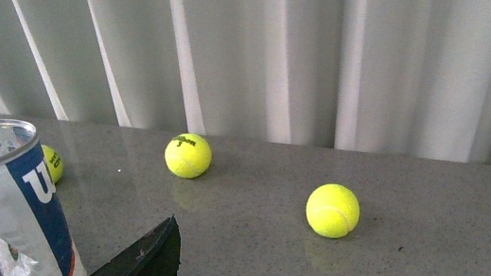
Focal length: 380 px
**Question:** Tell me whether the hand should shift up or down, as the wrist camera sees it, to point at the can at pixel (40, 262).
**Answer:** down

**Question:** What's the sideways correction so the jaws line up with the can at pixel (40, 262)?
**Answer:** left by 206 millimeters

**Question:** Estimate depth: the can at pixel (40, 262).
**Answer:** approximately 284 millimeters

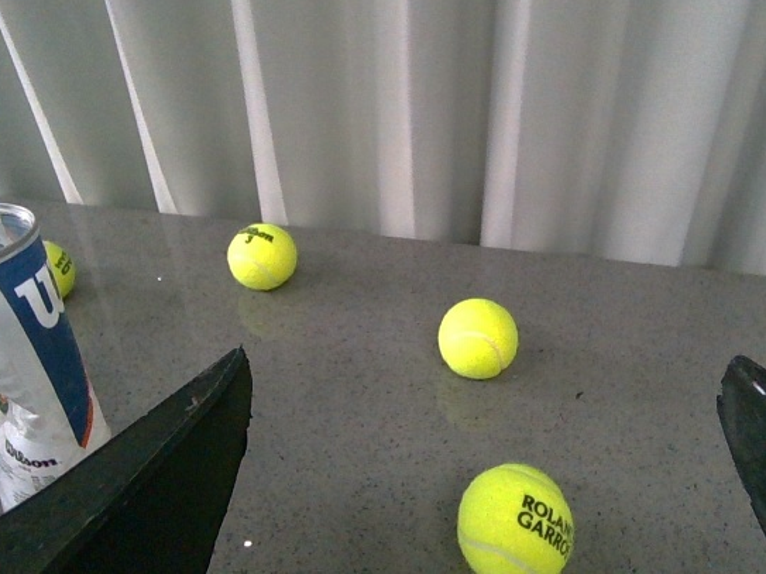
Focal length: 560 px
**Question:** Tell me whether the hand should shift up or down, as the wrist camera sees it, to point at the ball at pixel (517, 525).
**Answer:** down

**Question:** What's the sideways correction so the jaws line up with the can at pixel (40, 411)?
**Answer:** left by 204 millimeters

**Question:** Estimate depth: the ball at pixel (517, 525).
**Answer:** approximately 313 millimeters

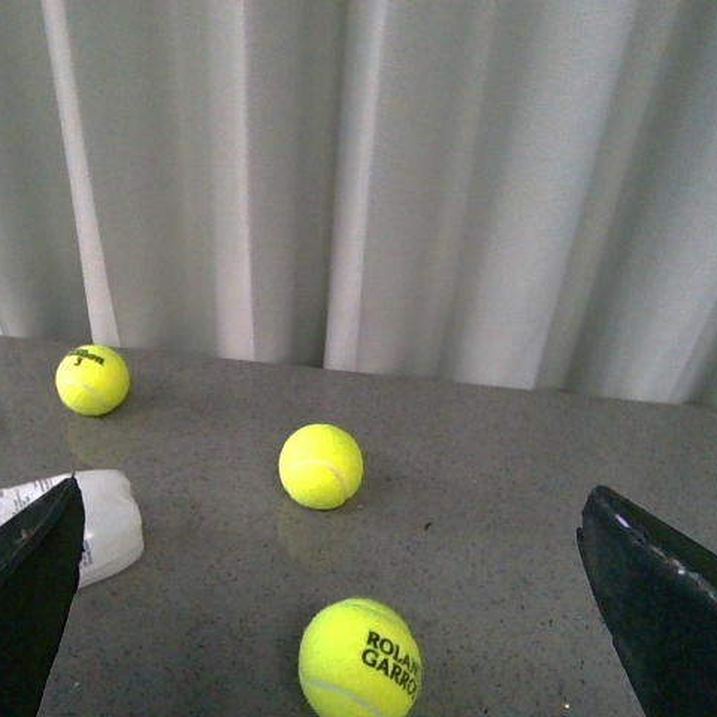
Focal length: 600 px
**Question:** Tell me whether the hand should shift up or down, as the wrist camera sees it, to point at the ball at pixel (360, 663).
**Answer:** down

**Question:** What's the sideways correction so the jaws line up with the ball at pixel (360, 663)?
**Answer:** right by 38 millimeters

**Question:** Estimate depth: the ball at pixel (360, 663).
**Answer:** approximately 314 millimeters

